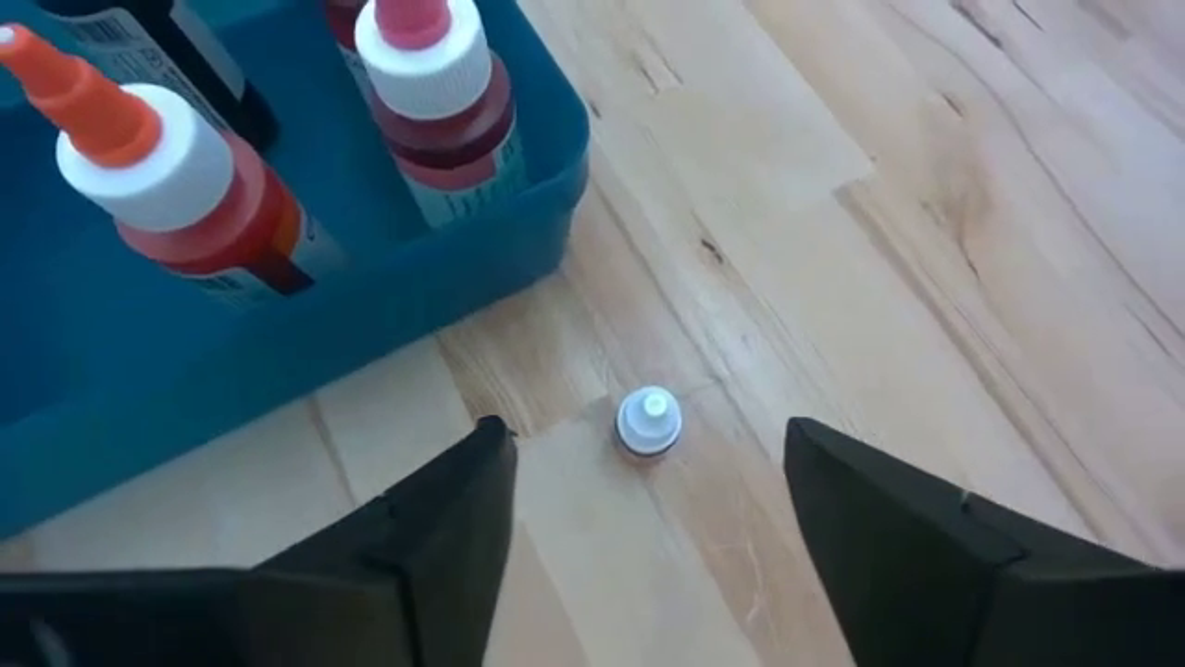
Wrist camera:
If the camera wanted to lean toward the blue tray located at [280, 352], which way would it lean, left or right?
Left.
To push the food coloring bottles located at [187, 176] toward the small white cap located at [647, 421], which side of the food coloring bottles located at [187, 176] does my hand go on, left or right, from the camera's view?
Left.
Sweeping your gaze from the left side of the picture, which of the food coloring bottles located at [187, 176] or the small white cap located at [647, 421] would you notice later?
The small white cap.
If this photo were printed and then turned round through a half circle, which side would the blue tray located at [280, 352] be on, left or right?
Right.
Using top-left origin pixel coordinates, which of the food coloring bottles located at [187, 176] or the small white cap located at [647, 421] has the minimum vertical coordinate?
The food coloring bottles.
